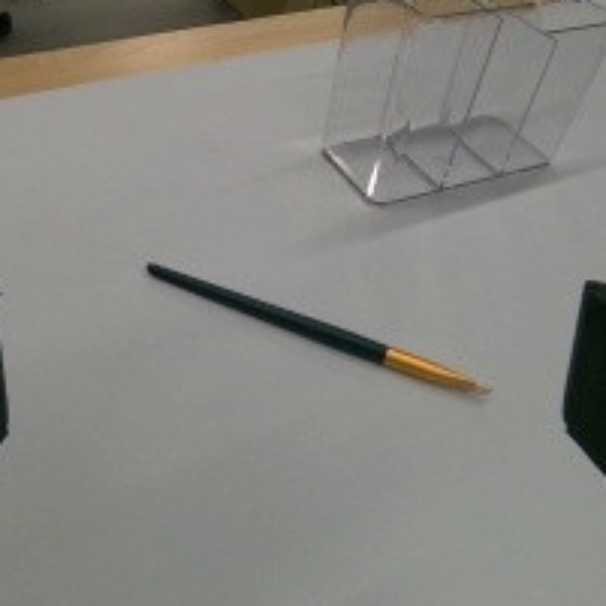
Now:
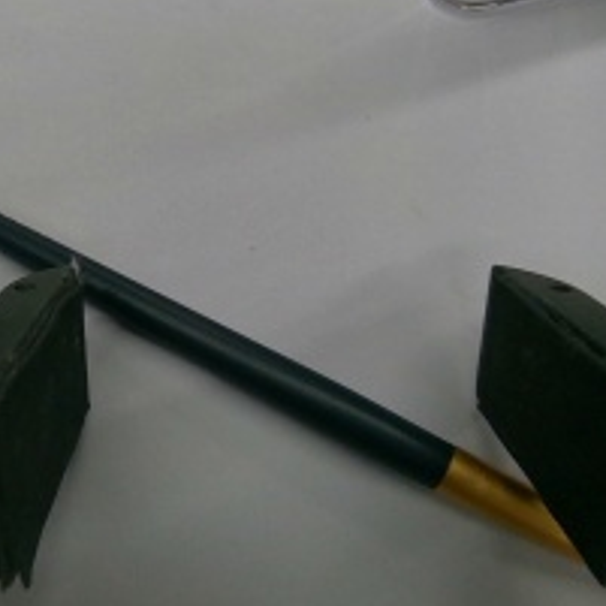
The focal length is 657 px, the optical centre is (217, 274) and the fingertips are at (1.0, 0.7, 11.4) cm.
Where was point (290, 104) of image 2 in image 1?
[307, 242]
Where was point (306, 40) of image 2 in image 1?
[311, 219]
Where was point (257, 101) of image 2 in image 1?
[293, 241]
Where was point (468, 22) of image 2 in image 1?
[381, 211]
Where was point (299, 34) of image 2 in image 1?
[308, 217]
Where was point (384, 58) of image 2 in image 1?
[345, 225]
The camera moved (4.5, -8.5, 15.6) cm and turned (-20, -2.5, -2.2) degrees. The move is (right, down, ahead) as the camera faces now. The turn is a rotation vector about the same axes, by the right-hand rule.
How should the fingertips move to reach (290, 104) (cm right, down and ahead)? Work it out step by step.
Match in image 1: (307, 242)
Lens distortion: small
Without the rotation = (307, 242) rotated by (20, 2.5, 2.2) degrees = (351, 1)
Parallax in y = 1 − 104 = -103 px
Pixels from centre = 1 − 274 = -273 px
Depth = (focal length × move down − pixels from centre × move ahead) ÷ parallax = (657 × (-8.5) − (-273) × 15.6) ÷ (-103) = (-5584.5 − (-4258.8)) ÷ (-103) = -1325.7 ÷ (-103) = 12.9 cm
Right of the camera = (x − centre x) × depth ÷ focal length = (290 − 217) × 12.9 ÷ 657 = 1.4 cm
Down from the camera = (y − centre y) × depth ÷ focal length = (104 − 274) × 12.9 ÷ 657 = -3.3 cm
Offset = (right, down, depth) − fingertips = (1.4, -3.3, 12.9) − (1.0, 0.7, 11.4) = (0.4, -4.0, 1.5) cm
Would the fingertips close on that exact spot? no
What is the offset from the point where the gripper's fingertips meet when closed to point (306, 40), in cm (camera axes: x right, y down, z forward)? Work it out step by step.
Match in image 1: (311, 219)
Lens distortion: small
Without the rotation = (311, 219) rotated by (20, 2.5, 2.2) degrees = (358, -26)
Parallax in y = -26 − 40 = -66 px
Pixels from centre = -26 − 274 = -300 px
Depth = (focal length × move down − pixels from centre × move ahead) ÷ parallax = (657 × (-8.5) − (-300) × 15.6) ÷ (-66) = (-5584.5 − (-4680)) ÷ (-66) = -904.5 ÷ (-66) = 13.7 cm
Right of the camera = (x − centre x) × depth ÷ focal length = (306 − 217) × 13.7 ÷ 657 = 1.9 cm
Down from the camera = (y − centre y) × depth ÷ focal length = (40 − 274) × 13.7 ÷ 657 = -4.9 cm
Offset = (right, down, depth) − fingertips = (1.9, -4.9, 13.7) − (1.0, 0.7, 11.4) = (0.9, -5.6, 2.3) cm
Would the fingertips close on that exact spot? no
